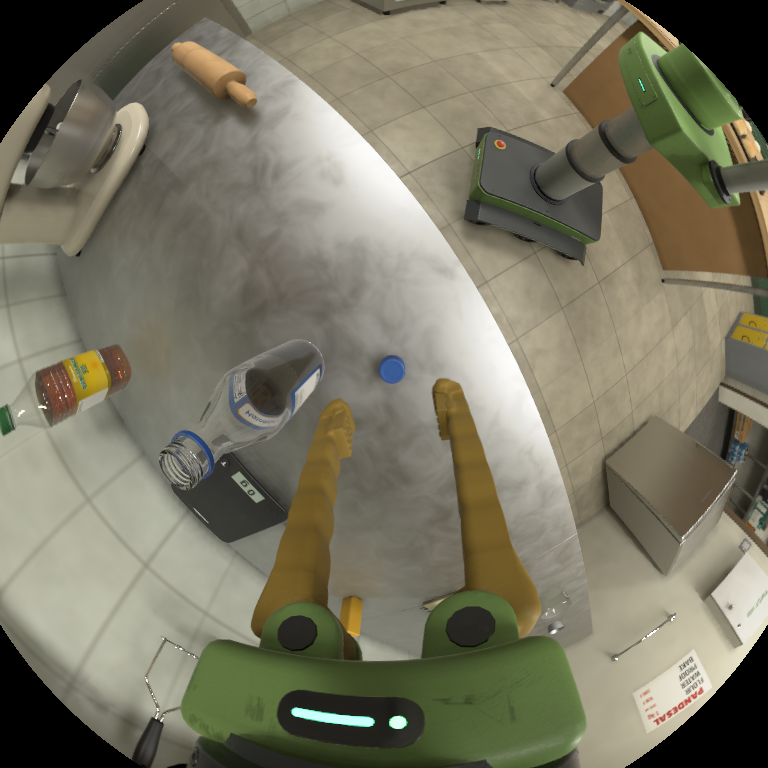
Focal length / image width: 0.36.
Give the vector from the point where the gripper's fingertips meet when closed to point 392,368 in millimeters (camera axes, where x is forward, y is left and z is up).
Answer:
(140, -4, 33)

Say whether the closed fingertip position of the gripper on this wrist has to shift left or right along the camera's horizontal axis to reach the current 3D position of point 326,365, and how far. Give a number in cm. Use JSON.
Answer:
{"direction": "left", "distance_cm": 7.6}

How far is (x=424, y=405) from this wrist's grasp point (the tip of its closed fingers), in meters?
0.178

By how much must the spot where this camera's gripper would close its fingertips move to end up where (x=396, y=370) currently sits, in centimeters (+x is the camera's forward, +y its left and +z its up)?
(14.0, -0.9, 3.1)

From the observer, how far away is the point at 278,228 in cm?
28.0

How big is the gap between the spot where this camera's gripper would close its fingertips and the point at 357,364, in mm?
167

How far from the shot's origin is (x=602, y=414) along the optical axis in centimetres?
128.4

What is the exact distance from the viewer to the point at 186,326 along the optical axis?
1.044 ft

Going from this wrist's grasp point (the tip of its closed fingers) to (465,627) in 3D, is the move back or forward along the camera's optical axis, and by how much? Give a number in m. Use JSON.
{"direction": "back", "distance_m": 0.138}

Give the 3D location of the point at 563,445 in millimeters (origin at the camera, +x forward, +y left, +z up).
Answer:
(1349, -1063, -364)

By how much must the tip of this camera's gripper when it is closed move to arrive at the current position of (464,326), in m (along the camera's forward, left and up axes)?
(0.140, -0.091, 0.084)

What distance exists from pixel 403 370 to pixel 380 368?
1.04 inches

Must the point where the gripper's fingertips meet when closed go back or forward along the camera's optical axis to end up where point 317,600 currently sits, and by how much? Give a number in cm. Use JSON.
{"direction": "back", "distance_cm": 12.2}

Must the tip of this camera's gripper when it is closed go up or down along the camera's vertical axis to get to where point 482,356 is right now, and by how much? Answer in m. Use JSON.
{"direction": "up", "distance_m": 0.050}

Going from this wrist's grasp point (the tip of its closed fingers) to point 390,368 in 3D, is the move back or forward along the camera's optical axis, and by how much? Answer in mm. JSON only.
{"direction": "forward", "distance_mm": 140}

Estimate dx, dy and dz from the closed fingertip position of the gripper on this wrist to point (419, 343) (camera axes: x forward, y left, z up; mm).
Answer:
(148, -37, 64)

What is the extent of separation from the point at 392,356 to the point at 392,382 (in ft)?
0.100

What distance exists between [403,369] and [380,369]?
26mm

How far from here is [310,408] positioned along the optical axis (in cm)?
35.0

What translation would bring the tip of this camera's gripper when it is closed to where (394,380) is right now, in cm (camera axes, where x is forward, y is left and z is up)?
(14.4, -0.7, 2.0)
